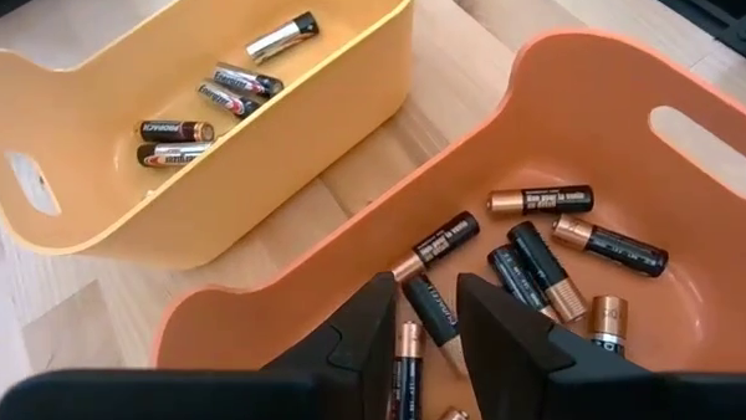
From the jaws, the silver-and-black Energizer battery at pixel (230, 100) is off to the left as seen in the photo.
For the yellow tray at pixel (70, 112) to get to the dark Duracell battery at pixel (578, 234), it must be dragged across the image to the right.
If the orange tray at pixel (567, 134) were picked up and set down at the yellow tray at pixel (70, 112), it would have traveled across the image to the left.
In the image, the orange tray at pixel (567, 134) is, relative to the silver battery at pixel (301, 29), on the right.
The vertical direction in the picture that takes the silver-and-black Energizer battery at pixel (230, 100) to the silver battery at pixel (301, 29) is up.
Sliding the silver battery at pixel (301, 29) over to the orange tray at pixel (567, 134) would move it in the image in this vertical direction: down.
